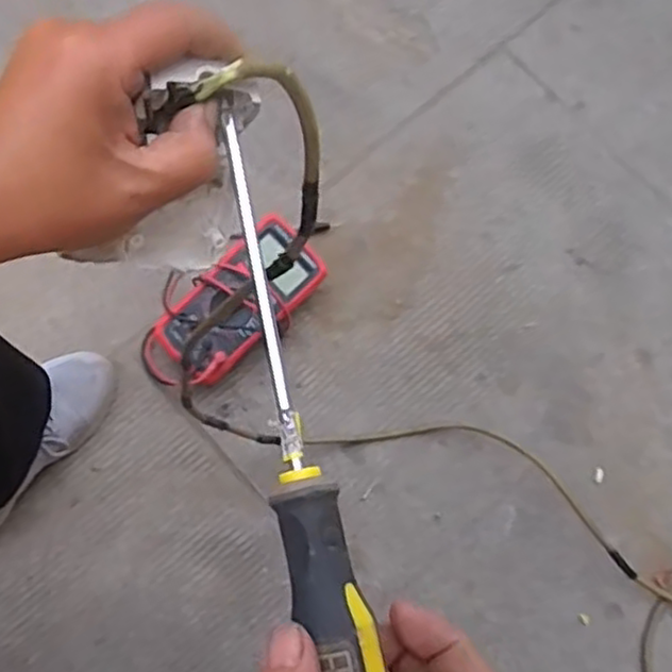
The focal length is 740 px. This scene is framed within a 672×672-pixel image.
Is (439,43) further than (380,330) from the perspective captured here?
Yes

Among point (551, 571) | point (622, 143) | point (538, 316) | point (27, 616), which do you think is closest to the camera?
point (27, 616)

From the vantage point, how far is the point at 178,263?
0.346 metres

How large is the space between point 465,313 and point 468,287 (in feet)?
0.103

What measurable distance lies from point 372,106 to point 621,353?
0.419 m

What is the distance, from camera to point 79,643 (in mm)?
702

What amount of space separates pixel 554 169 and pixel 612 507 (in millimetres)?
409

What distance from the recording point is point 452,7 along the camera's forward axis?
3.329 ft

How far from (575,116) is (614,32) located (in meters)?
0.140

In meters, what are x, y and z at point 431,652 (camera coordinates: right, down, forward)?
(0.034, 0.114, 0.261)

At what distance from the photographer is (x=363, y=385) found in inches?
32.54

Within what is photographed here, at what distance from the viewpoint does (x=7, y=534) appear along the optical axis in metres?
0.724

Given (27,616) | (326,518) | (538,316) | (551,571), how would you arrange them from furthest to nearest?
(538,316) → (551,571) → (27,616) → (326,518)

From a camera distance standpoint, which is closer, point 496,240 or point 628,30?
point 496,240

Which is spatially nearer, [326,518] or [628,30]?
[326,518]

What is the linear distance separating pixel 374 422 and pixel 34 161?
23.02 inches

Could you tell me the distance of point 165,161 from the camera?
0.288m

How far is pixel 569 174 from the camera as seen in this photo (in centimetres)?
95.4

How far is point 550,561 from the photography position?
0.790m

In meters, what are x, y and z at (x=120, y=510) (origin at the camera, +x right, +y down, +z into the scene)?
(-0.228, 0.185, 0.749)

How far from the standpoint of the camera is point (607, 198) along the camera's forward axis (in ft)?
3.107

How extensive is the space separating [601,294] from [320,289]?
1.071 ft

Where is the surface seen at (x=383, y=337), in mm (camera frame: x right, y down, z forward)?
(52, 4, 849)
